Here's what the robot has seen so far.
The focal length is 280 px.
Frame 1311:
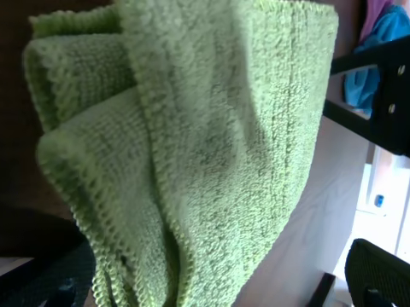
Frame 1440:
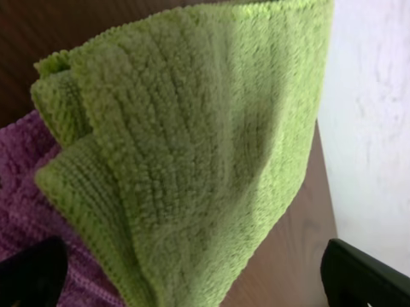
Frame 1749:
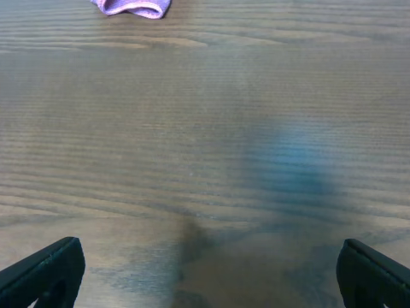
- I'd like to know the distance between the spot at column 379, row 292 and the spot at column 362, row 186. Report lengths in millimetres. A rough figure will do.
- 137 millimeters
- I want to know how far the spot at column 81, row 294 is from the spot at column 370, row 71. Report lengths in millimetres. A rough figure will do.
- 288 millimeters
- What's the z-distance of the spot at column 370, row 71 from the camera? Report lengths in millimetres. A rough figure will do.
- 245 millimeters
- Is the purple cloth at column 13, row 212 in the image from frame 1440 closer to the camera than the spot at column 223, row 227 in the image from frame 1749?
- Yep
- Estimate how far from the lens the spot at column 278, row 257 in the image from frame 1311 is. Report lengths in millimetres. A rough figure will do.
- 300 millimeters
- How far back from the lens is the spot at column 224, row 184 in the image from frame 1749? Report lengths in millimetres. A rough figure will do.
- 204 millimeters
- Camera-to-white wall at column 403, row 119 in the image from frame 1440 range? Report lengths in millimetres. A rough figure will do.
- 353 millimeters
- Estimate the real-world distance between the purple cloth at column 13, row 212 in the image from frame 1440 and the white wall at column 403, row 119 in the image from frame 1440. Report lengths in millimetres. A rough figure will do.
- 412 millimeters
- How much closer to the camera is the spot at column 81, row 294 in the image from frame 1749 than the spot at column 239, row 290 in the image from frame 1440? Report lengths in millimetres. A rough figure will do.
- 121 millimeters
